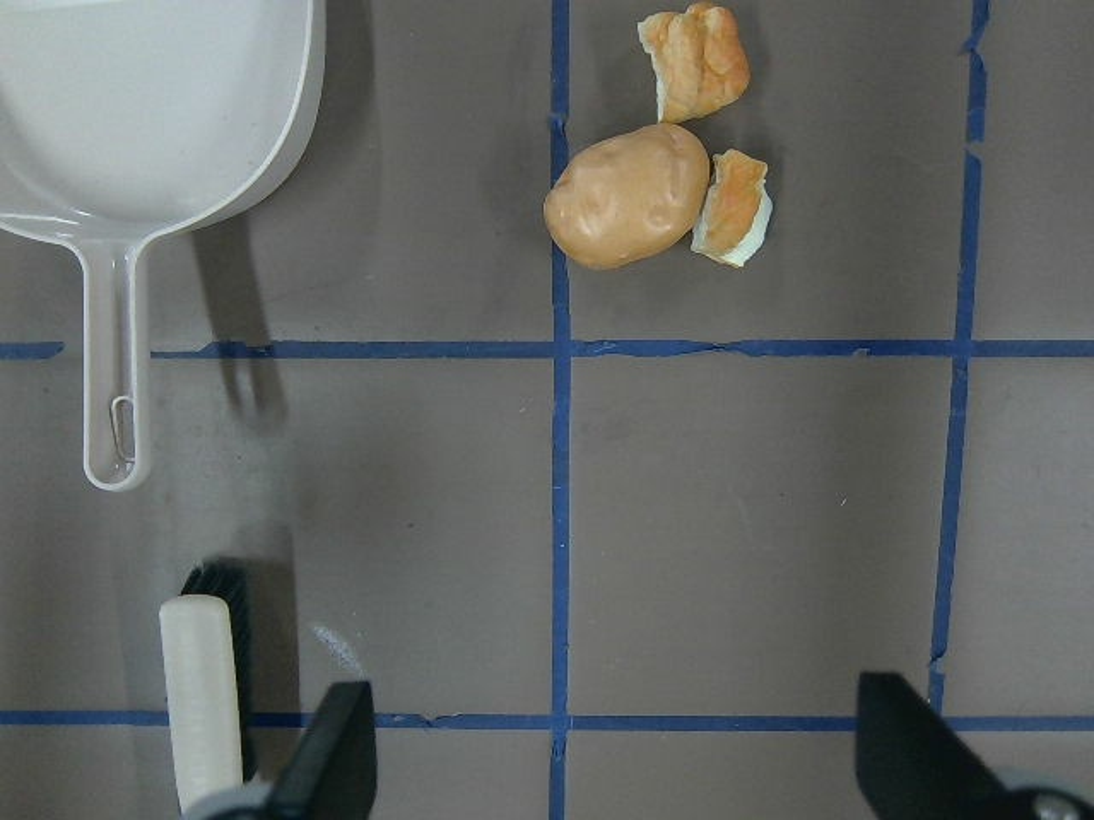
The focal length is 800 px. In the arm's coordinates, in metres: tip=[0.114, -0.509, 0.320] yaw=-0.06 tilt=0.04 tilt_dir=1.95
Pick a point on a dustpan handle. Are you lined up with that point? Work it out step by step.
Dustpan handle: at (115, 299)
Where the gripper would land: (581, 464)
Offset right in the picture ≈ -0.236 m
Offset up in the picture ≈ 0.101 m
Picture right, in the arm's axes = (cos(yaw), sin(yaw)) = (cos(-0.06), sin(-0.06)) = (0.998, -0.060)
Picture up, in the arm's axes = (-sin(yaw), cos(yaw)) = (0.060, 0.998)
Move = offset right × picture right + offset up × picture up = -0.236 × (0.998, -0.060) + 0.101 × (0.060, 0.998) = (-0.229, 0.115) m
Target = tip + move = (0.114, -0.509) + (-0.229, 0.115) = (-0.115, -0.394) m
Length of the move = √((-0.229)² + 0.115²) = 0.256 m
Lined up (within 0.02 m)? 0.256 ≥ 0.02, so no
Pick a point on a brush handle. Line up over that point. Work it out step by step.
Brush handle: at (195, 624)
Where the gripper would land: (581, 464)
Offset right in the picture ≈ -0.219 m
Offset up in the picture ≈ -0.078 m
Picture right, in the arm's axes = (cos(yaw), sin(yaw)) = (cos(-0.06), sin(-0.06)) = (0.998, -0.060)
Picture up, in the arm's axes = (-sin(yaw), cos(yaw)) = (0.060, 0.998)
Move = offset right × picture right + offset up × picture up = -0.219 × (0.998, -0.060) + (-0.078) × (0.060, 0.998) = (-0.223, -0.065) m
Target = tip + move = (0.114, -0.509) + (-0.223, -0.065) = (-0.109, -0.574) m
Length of the move = √((-0.223)² + (-0.065)²) = 0.232 m
Already lined up (within 0.02 m)? 0.232 ≥ 0.02, so no
